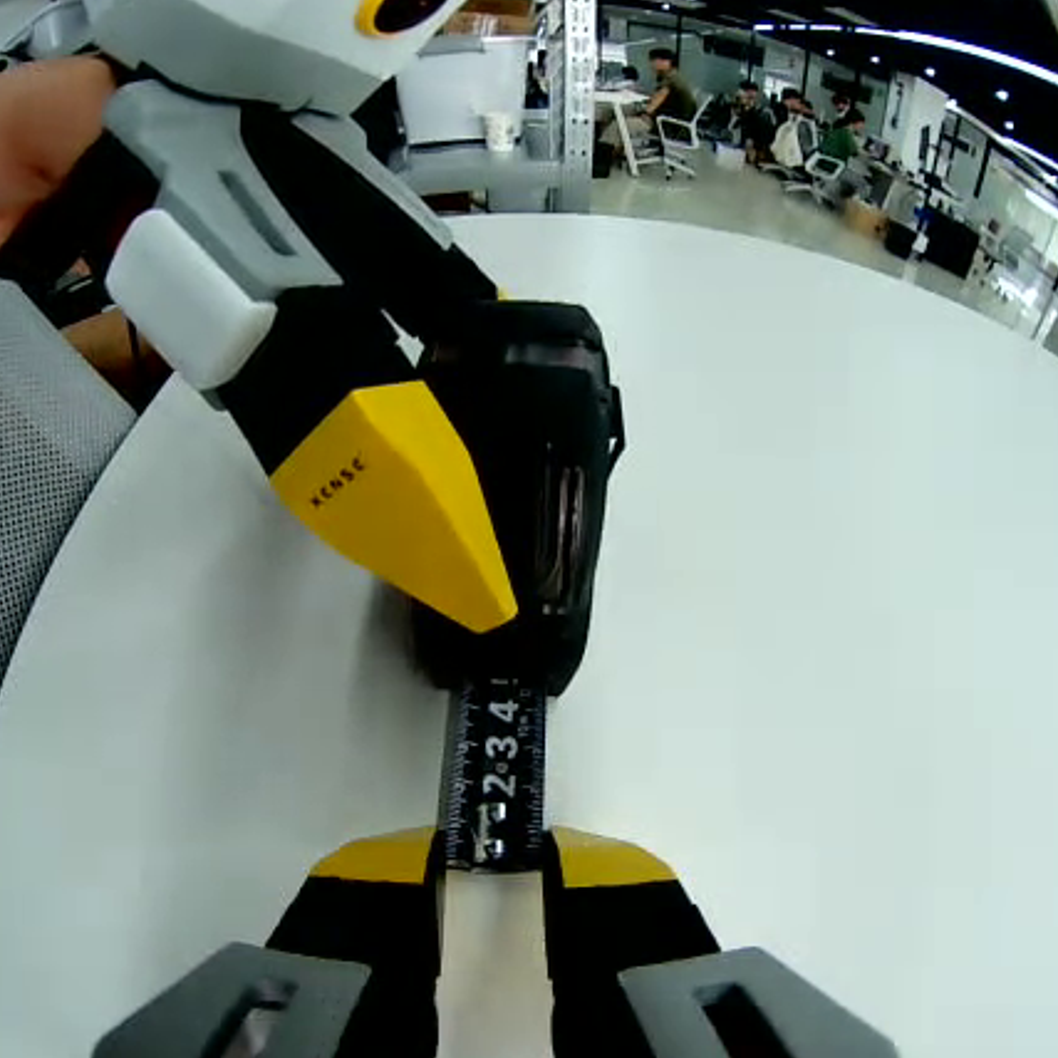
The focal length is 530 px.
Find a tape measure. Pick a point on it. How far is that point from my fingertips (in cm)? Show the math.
Where the fingertips would meet: pixel (495, 824), depth ≈ 12.5 cm
Tape measure: pixel (494, 769), depth ≈ 11.6 cm
Forward = object depth − fingertip depth = 11.6 − 12.5 = -0.9 cm
Right of the fingertips ≈ -0.1 cm
Down from the fingertips ≈ -1.9 cm
Total distance = √(forward² + right² + down²) = √((-0.9)² + (-0.1)² + (-1.9)²) = 2.1 cm
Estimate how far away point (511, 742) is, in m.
0.119
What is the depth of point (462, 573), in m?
0.096
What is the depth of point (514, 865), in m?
0.106
